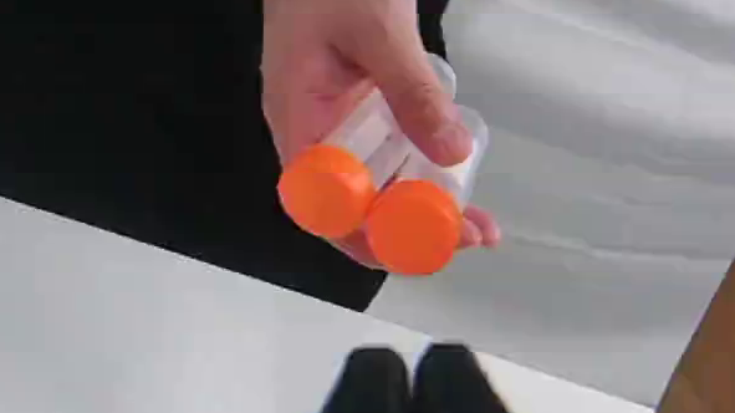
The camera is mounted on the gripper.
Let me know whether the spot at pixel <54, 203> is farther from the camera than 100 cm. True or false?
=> false
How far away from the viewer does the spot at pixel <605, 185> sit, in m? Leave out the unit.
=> 1.318
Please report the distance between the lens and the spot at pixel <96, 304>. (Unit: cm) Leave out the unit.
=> 62.6
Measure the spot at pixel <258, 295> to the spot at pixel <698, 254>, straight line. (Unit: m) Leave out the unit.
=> 0.826
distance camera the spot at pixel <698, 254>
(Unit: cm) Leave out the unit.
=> 138.4
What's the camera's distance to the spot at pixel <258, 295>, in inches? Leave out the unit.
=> 28.0
